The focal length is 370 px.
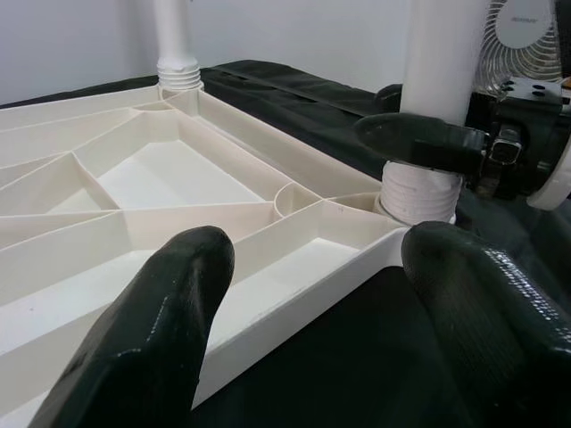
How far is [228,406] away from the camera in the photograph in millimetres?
158

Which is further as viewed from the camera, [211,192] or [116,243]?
[211,192]

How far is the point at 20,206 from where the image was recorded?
238 mm

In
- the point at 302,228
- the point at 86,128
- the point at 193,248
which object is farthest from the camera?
the point at 86,128

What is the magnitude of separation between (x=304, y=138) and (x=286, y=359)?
0.262 metres

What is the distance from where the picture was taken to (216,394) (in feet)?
0.534

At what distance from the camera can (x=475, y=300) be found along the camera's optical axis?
0.069 meters

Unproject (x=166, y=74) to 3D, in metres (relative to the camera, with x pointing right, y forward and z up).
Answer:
(-0.136, 0.397, 0.153)

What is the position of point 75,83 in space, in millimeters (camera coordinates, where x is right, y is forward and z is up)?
(-278, 464, 169)

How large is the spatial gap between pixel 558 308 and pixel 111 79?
56.1 cm

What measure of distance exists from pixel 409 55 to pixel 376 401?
0.177m

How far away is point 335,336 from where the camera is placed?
0.189 m

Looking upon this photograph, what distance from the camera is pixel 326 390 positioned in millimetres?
165

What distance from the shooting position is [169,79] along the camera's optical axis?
397mm

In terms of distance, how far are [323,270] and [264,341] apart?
64 millimetres

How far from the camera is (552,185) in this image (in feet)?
0.596
